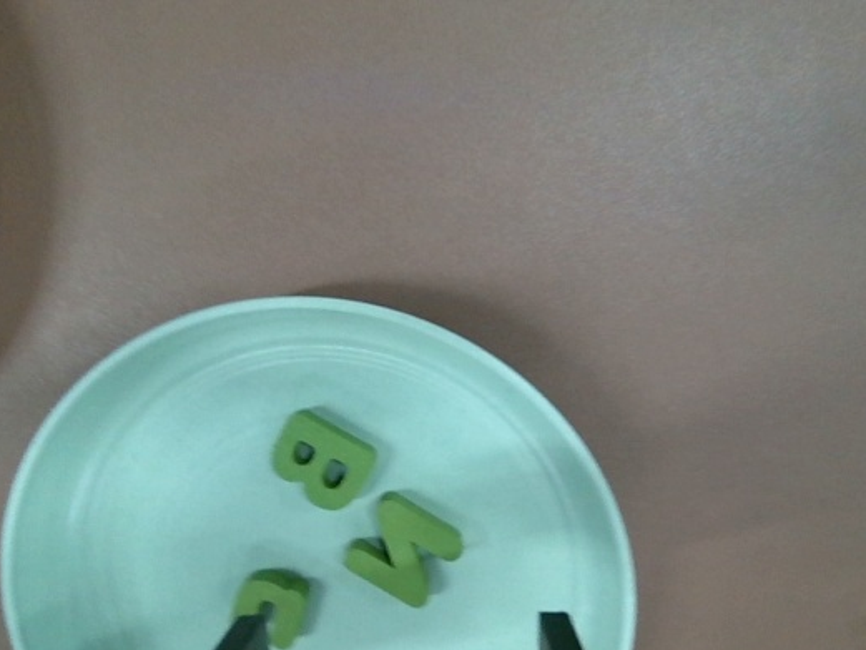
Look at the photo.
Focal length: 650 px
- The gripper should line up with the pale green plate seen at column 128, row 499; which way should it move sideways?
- left
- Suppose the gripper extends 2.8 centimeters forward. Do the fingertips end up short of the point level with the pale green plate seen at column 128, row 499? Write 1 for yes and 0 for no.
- 1
